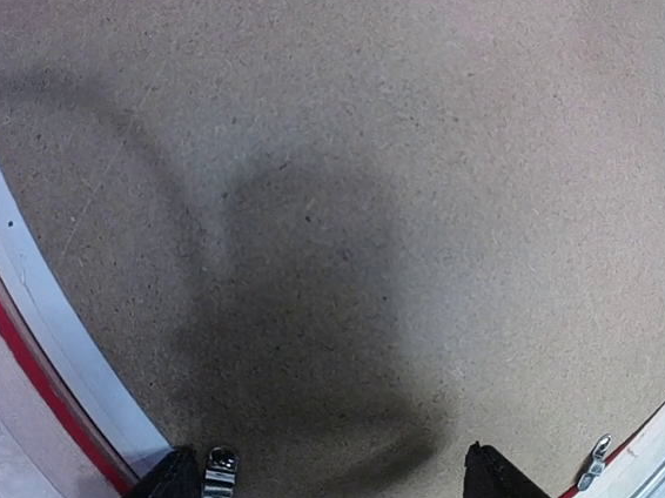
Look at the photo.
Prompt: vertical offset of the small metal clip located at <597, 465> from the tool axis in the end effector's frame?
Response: down: 3.4 centimetres

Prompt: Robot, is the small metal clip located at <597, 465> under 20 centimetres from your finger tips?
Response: yes

